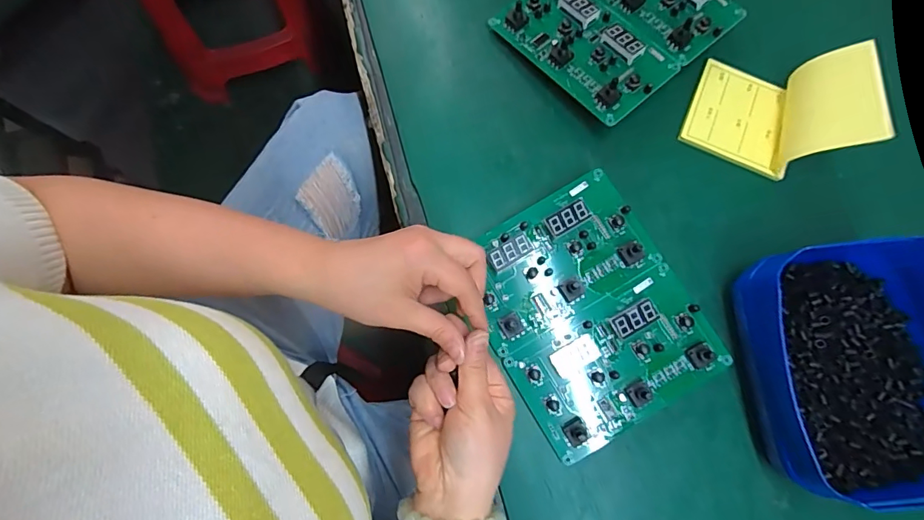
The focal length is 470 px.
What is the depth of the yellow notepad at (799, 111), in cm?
44.1
